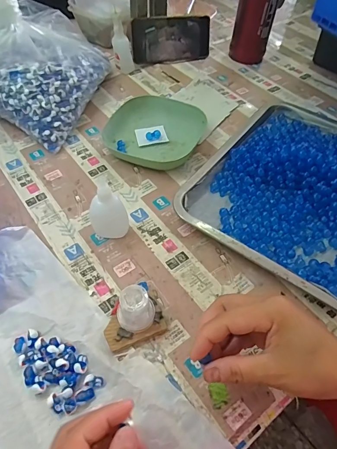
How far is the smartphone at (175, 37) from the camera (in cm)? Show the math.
Edges: (131, 41), (209, 38)
Physical size across the view ≈ 15.4 cm
Size in pixels = √((209 − 131)² + (41 − 38)²) = 78 px
Focal length ≈ 330 px
Distance from the camera = focal length × physical size / size in pixels = 330 × 15.4 / 78 = 65.2 cm
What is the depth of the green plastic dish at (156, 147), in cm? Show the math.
Edges: (102, 133), (205, 133)
Physical size across the view ≈ 16.4 cm
Size in pixels = 205 − 102 = 103 px
Distance from the camera = focal length × physical size / size in pixels = 330 × 16.4 / 103 = 52.5 cm
